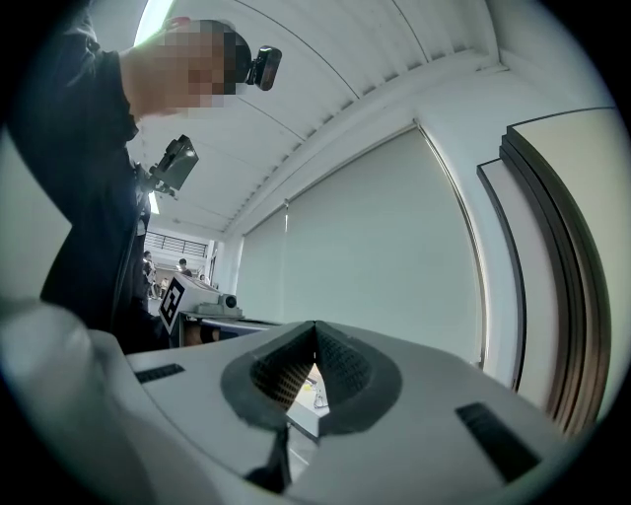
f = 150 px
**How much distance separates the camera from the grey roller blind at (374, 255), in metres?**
1.006 metres

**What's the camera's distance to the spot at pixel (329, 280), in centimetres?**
123.7 centimetres

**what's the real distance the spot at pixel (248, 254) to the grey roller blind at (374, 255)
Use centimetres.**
227.8 centimetres

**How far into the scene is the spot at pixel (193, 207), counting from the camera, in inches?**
94.7 inches

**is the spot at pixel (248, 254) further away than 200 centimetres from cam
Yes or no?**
yes

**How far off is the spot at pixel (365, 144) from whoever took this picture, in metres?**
1.127 metres

